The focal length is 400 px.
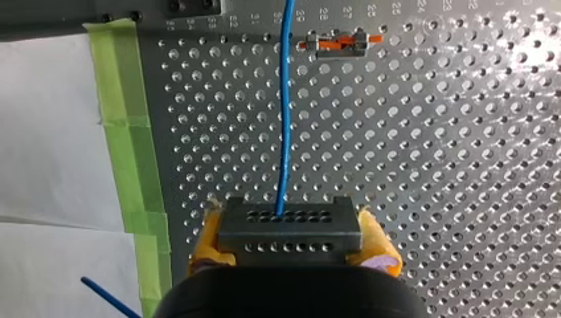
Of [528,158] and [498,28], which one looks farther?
[528,158]

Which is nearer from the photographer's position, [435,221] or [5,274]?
[435,221]

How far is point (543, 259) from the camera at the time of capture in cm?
37.2

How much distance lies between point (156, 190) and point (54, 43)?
6.80 inches

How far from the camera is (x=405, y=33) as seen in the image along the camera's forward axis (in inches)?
13.19

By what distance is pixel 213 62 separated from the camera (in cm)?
36.9

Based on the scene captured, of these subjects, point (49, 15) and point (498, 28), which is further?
point (49, 15)

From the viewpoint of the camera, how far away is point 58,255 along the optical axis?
0.47 m

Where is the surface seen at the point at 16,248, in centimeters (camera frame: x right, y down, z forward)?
(-31.9, 9.4, 47.9)

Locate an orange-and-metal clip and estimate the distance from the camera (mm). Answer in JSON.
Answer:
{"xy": [336, 44], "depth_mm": 198}

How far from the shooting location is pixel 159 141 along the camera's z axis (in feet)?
1.32

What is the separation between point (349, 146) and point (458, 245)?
0.463ft

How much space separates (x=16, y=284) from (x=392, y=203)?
1.534ft

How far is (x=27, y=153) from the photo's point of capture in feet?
1.42

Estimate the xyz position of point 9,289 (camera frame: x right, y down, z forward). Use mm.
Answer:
(-345, 151, 505)

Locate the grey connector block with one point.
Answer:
(290, 224)

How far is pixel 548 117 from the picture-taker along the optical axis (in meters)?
0.34

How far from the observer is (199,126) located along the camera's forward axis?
0.39m

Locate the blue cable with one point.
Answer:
(285, 119)

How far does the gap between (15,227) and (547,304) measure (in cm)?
57.8
